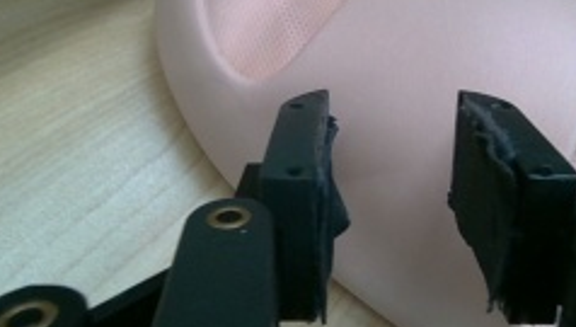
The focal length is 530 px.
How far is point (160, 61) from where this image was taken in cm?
18.2

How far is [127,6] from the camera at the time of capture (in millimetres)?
186

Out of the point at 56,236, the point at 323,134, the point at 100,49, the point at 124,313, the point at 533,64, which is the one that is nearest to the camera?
the point at 124,313

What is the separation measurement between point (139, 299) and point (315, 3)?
0.134 meters

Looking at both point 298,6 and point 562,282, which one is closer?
point 562,282

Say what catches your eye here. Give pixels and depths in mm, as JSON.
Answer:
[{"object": "strap", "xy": [458, 20], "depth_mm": 135}]

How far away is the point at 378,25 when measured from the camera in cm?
13.8

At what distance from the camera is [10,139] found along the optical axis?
161mm

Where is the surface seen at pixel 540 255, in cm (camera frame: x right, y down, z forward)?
(3.8, 1.4, 7.6)

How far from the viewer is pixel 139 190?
165mm

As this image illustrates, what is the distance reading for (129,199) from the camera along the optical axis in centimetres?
16.3

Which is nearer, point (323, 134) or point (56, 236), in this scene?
point (323, 134)

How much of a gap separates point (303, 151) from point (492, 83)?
67 millimetres

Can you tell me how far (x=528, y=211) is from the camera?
73 millimetres

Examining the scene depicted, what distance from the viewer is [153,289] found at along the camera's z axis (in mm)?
74

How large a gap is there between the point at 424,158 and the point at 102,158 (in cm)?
9.7

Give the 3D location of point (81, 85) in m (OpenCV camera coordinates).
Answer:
(-0.065, -0.025, 0.172)

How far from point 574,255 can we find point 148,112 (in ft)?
0.450
